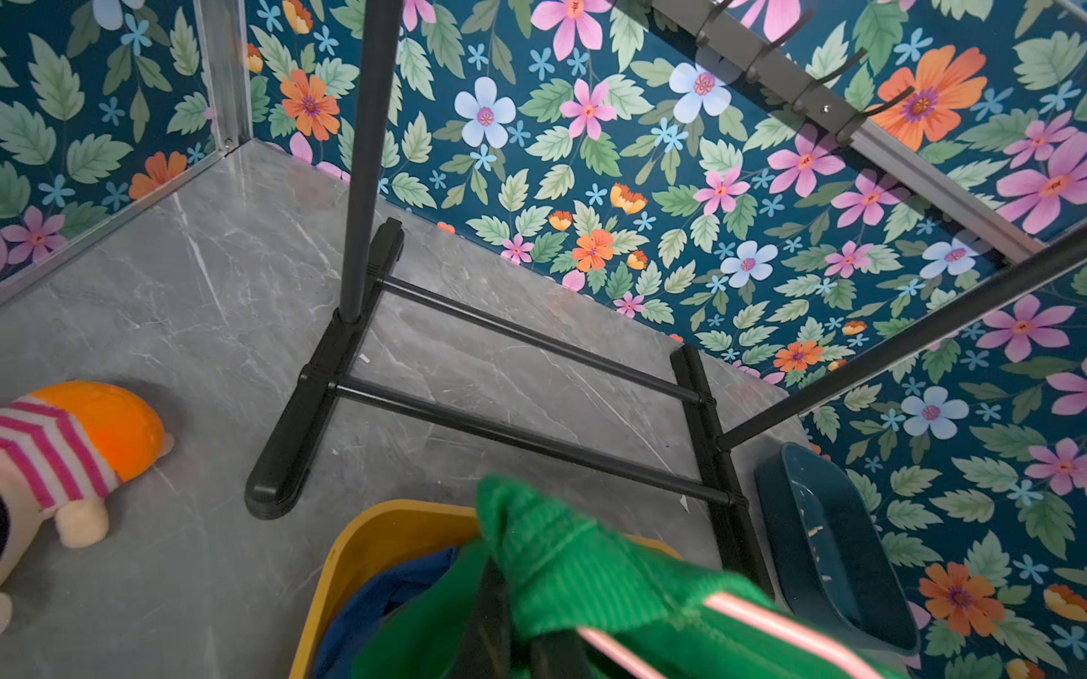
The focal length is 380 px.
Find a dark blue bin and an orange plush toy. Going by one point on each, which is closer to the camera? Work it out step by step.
Dark blue bin: pixel (835, 574), depth ≈ 57.2 cm
Orange plush toy: pixel (85, 437), depth ≈ 25.7 cm
Compare the depths: 25.7 < 57.2
Closer to the camera: orange plush toy
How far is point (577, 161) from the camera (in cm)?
57.8
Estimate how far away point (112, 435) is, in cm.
26.8
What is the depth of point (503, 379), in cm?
51.7
